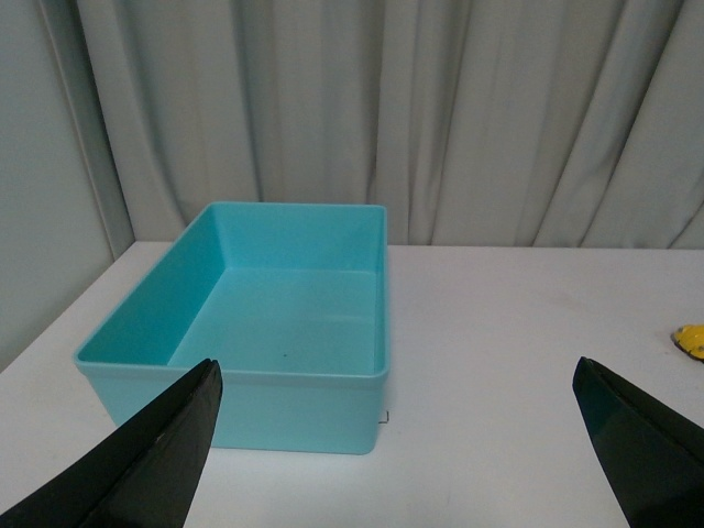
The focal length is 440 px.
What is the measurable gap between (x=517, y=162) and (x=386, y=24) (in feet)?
0.812

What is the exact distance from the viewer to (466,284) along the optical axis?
0.610m

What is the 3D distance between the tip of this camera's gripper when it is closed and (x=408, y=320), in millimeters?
436

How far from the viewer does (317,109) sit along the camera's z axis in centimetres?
56.0

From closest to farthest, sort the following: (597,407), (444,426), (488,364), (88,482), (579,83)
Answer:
(88,482) → (597,407) → (444,426) → (488,364) → (579,83)

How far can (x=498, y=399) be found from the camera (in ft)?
1.381

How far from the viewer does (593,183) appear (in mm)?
614

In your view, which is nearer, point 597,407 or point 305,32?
point 597,407

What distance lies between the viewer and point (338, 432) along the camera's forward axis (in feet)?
1.163

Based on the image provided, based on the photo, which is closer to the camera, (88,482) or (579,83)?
(88,482)

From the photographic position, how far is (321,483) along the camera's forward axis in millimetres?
345

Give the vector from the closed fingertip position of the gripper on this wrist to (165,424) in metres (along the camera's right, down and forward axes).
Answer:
(-0.042, 0.006, -0.025)

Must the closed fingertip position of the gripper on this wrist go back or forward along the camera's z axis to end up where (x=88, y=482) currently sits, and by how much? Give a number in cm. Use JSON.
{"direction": "back", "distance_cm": 3.8}

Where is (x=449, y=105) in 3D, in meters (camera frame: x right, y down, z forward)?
(0.127, -0.214, 0.567)

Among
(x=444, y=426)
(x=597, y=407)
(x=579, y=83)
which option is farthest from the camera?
(x=579, y=83)

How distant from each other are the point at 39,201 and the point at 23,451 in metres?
0.278

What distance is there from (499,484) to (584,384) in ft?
0.964

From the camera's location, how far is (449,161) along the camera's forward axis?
59.6 cm

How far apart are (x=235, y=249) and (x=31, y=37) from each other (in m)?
0.325

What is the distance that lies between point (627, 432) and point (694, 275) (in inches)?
27.91

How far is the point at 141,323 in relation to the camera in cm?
39.8

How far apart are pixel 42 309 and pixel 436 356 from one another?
17.83 inches

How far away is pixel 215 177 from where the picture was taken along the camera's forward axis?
1.985 ft

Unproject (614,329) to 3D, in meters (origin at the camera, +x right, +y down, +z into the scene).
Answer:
(0.314, 0.071, 0.520)

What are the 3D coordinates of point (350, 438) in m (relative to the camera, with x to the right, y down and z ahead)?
(-0.001, 0.137, 0.358)

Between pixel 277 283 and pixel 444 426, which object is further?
pixel 277 283

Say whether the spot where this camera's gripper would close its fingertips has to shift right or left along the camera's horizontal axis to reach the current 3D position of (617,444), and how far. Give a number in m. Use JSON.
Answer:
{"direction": "right", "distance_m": 0.044}
